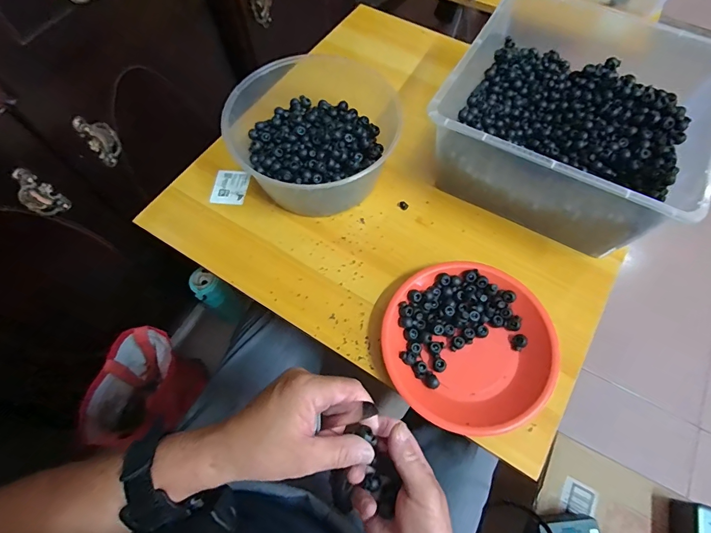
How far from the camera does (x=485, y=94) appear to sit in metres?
0.56

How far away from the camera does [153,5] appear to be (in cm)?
55.0

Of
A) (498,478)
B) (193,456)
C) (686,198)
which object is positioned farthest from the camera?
(498,478)

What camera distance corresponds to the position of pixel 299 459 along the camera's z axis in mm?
299

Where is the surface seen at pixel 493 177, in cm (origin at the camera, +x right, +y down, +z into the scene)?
(17.7, -11.3, 49.3)

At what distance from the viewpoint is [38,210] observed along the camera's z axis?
547mm

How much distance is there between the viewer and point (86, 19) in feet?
1.60

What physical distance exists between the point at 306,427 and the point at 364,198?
1.113 feet

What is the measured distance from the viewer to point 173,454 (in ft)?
1.00

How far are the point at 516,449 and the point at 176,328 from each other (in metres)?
0.82

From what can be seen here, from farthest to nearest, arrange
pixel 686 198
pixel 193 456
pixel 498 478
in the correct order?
1. pixel 498 478
2. pixel 686 198
3. pixel 193 456

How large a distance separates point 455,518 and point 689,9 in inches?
81.62

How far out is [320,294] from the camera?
0.50 meters

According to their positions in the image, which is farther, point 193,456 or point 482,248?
point 482,248

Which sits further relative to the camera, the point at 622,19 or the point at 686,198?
the point at 622,19

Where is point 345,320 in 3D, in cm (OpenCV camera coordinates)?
(-1.1, 6.7, 48.3)

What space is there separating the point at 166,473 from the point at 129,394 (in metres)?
0.69

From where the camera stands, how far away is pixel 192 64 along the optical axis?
2.145ft

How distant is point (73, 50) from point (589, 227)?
0.68m

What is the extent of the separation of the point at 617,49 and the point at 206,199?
2.647 feet

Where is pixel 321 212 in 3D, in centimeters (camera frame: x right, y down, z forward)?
(-4.6, -7.5, 54.5)

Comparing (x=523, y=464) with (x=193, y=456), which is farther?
(x=523, y=464)

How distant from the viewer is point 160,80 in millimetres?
630
